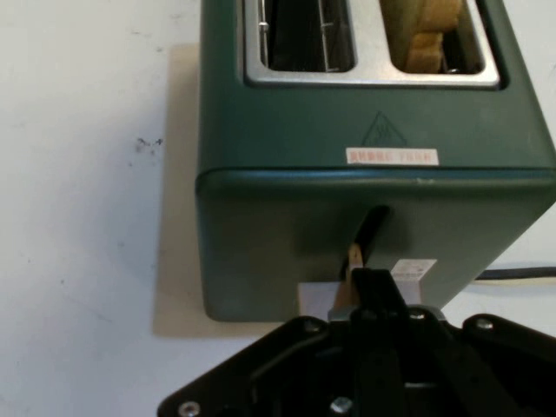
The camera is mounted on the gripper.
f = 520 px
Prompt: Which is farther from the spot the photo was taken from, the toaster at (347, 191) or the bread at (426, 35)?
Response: The bread is the farther one.

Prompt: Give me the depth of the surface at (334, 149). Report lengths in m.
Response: About 0.175 meters.

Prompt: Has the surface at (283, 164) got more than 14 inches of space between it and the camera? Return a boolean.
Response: false

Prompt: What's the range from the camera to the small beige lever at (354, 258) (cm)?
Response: 20.6 centimeters from the camera.

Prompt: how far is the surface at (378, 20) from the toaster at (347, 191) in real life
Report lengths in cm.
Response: Just about 7.6 centimeters.

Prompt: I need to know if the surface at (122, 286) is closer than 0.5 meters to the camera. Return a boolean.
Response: true

